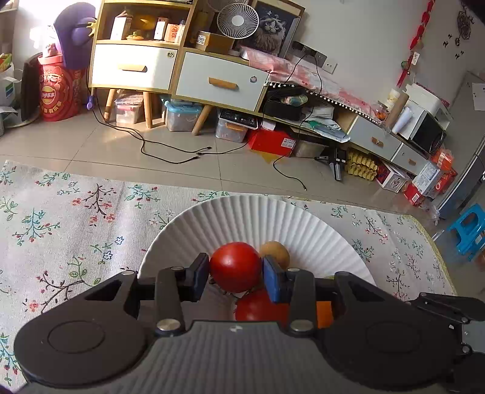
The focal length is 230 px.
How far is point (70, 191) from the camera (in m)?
0.20
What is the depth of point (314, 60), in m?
0.98
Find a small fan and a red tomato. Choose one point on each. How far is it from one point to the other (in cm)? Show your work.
Small fan: pixel (238, 21), depth ≈ 73.3 cm
Red tomato: pixel (236, 264), depth ≈ 13.6 cm
Gap across the image ≈ 84.6 cm
Depth gap = 73.3 − 13.6 = 59.7 cm
Straight-line distance = √(gap across the image² + depth gap²) = √(84.6² + 59.7²) = 103.5 cm
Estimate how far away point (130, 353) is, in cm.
4.5
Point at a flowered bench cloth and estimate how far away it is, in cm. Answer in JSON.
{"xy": [69, 232], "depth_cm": 16.7}
